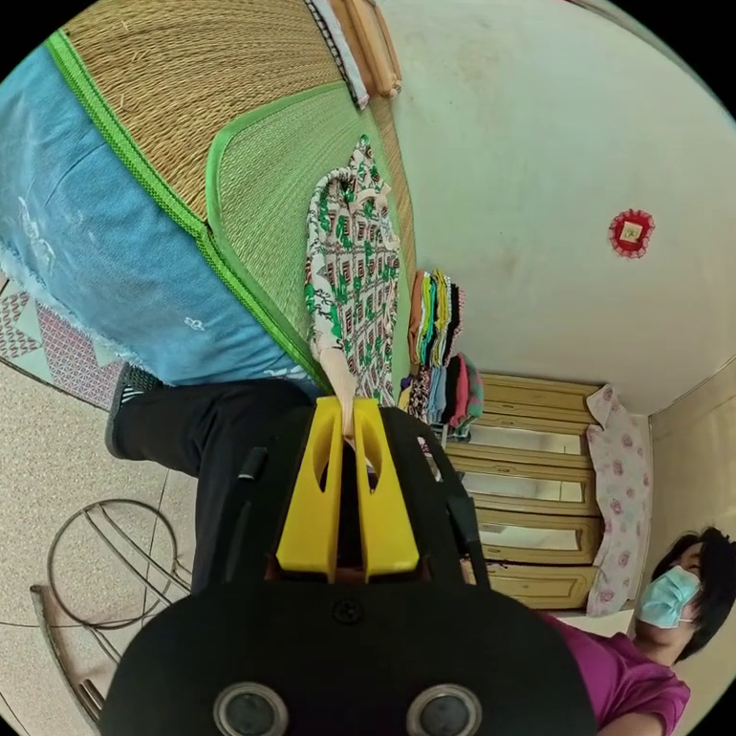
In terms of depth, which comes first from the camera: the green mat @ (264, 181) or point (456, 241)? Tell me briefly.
The green mat @ (264, 181), I think.
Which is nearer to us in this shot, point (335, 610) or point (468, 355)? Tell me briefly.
Point (335, 610), I think.
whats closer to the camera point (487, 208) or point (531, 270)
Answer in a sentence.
Point (487, 208) sits closer.
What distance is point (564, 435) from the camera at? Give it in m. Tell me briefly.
Somewhere near 2.16 meters.
